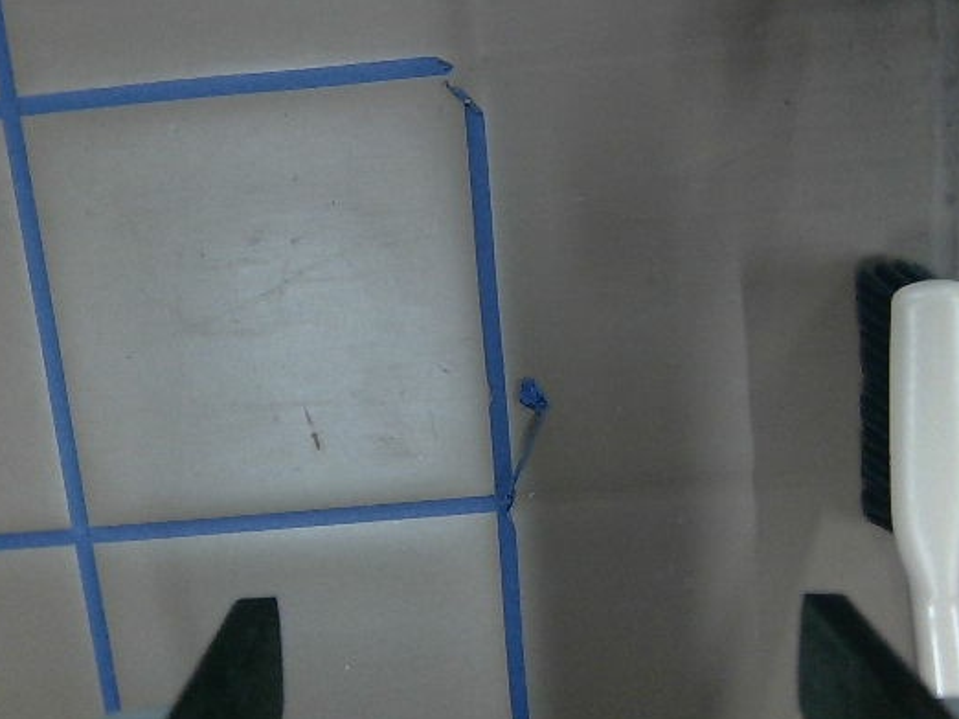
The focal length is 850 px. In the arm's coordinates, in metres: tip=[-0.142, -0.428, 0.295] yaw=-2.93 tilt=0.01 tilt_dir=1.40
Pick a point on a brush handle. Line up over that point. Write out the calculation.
Brush handle: at (930, 348)
Spot straight below the gripper: (510, 342)
Error right in the picture ≈ 0.199 m
Error up in the picture ≈ 0.002 m
Picture right, in the arm's axes = (cos(yaw), sin(yaw)) = (cos(-2.93), sin(-2.93)) = (-0.978, -0.210)
Picture up, in the arm's axes = (-sin(yaw), cos(yaw)) = (0.210, -0.978)
Move = error right * picture right + error up * picture up = 0.199 * (-0.978, -0.210) + 0.002 * (0.210, -0.978) = (-0.194, -0.044) m
Goal = tip + move = (-0.142, -0.428) + (-0.194, -0.044) = (-0.336, -0.472) m
Length of the move = sqrt((-0.194)^2 + (-0.044)^2) = 0.199 m
Lined up already (within 0.02 m)? 0.199 >= 0.02, so no
